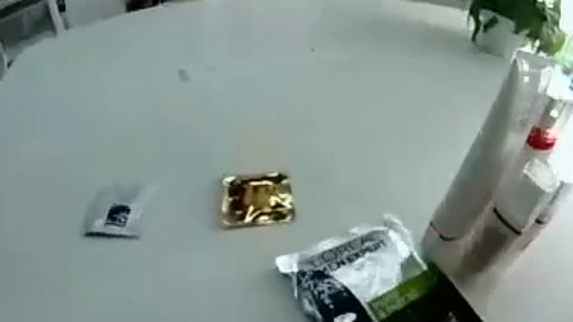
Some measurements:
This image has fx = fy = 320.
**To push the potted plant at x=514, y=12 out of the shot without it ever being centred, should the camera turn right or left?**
Left

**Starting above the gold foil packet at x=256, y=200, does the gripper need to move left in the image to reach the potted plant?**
No

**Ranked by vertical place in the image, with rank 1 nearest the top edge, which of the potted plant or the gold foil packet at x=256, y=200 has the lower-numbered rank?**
The potted plant

